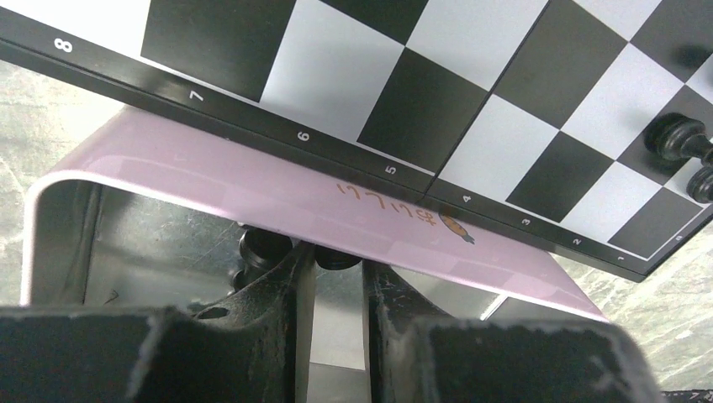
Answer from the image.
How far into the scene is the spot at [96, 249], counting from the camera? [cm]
13.4 cm

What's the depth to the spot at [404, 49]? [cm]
10.3 cm

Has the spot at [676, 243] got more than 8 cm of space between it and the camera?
Yes

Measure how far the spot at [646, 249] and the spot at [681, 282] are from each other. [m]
0.082 m

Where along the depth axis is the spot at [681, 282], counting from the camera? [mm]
218 mm

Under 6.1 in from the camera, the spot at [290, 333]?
Yes

